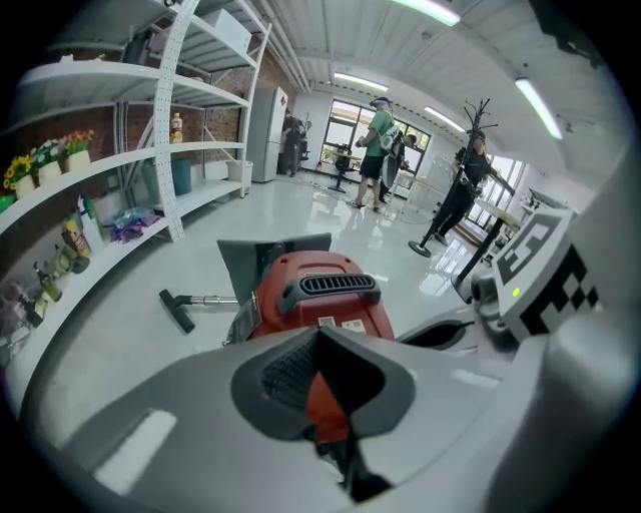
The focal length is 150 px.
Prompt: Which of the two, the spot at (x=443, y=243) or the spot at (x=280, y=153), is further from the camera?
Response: the spot at (x=280, y=153)

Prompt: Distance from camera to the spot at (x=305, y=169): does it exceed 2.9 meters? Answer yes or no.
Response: yes

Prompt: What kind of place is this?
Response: A bright indoor workspace with a glossy floor

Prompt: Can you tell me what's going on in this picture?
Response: A fisheye view from a gripper shows a red machine that looks like a vacuum on a shiny floor, with metal shelves of flowers and bottles on the left and several people standing in the background.

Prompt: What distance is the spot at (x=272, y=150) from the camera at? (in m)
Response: 1.99 meters

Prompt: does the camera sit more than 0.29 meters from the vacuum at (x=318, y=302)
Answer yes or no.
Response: no

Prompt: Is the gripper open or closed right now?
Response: The gripper looks open.

